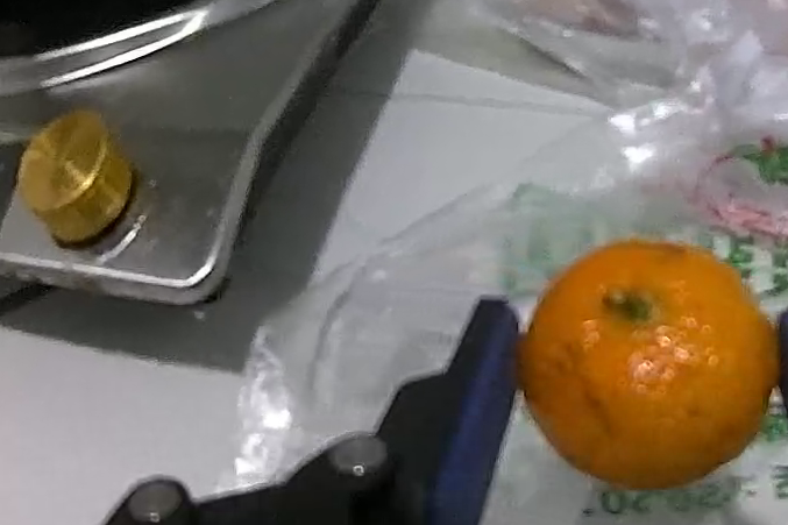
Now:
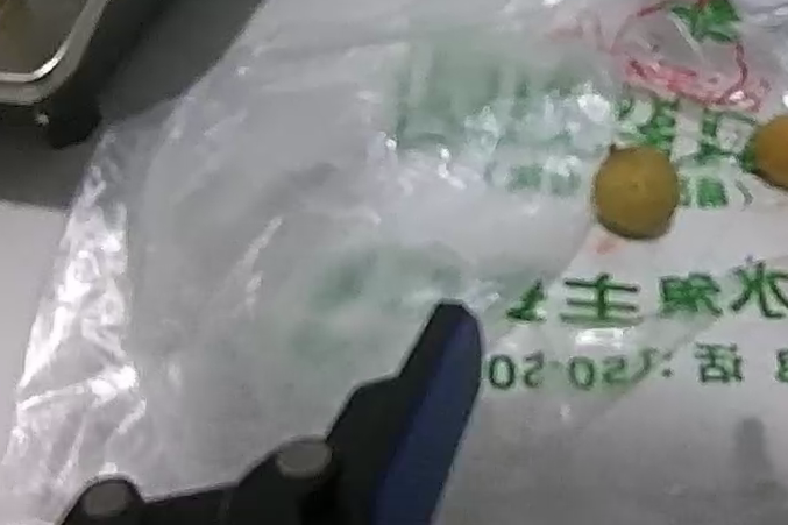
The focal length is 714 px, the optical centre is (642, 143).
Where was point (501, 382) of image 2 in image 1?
[613, 509]
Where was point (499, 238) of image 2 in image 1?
hidden
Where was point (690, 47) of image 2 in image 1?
[762, 189]
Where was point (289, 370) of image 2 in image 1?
hidden
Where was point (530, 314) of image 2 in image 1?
hidden
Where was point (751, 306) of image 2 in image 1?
out of view
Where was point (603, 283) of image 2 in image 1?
hidden
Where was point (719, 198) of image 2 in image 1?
out of view
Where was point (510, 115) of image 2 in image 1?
hidden
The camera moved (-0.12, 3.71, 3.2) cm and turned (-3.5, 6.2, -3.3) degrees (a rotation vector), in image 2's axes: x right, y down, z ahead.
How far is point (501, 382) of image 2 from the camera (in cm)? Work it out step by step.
Same point in image 1: (613, 509)
Lens distortion: too large to triangulate
Depth: about 16.2 cm
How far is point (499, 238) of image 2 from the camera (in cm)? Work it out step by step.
Same point in image 1: hidden, so can't triangulate
Depth: about 19.9 cm
